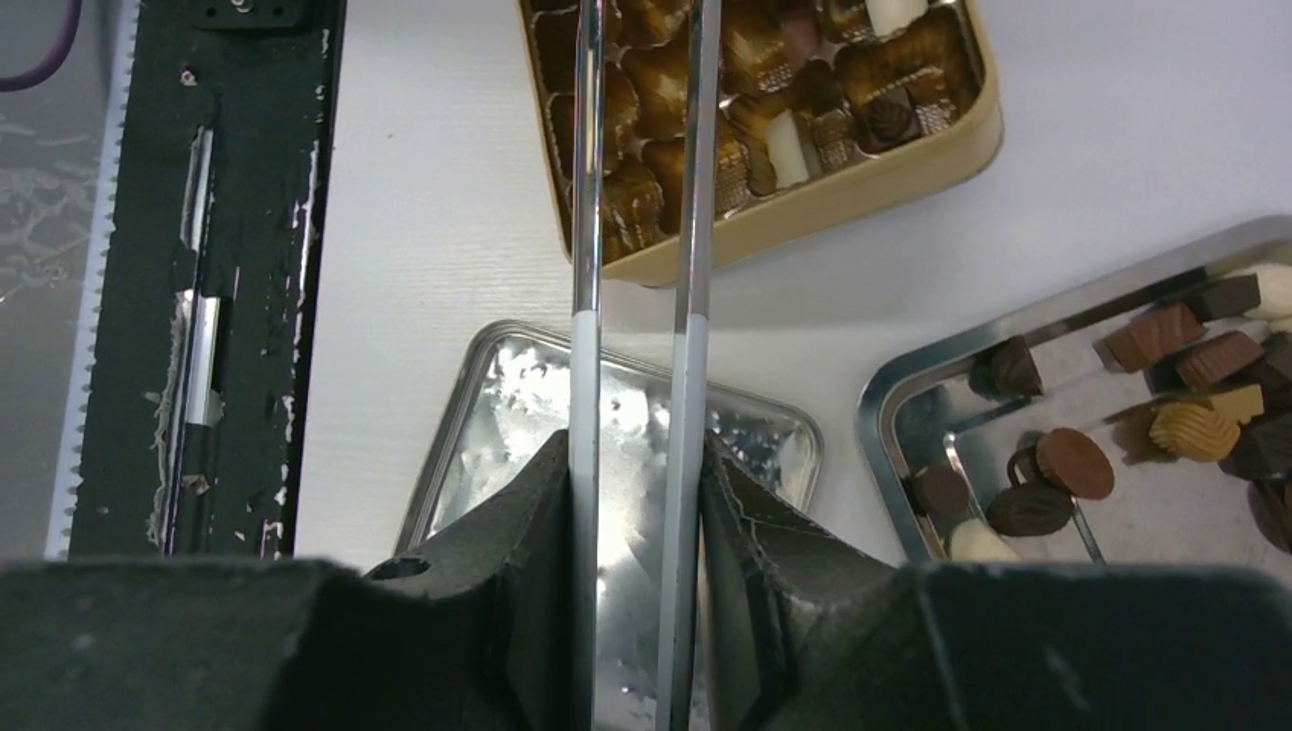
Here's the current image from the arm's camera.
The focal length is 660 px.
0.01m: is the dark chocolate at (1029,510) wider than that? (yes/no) yes
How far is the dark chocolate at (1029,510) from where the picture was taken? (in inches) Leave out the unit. 12.0
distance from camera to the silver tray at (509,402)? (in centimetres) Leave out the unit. 34.0
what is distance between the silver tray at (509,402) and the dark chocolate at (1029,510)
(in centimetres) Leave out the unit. 25.6
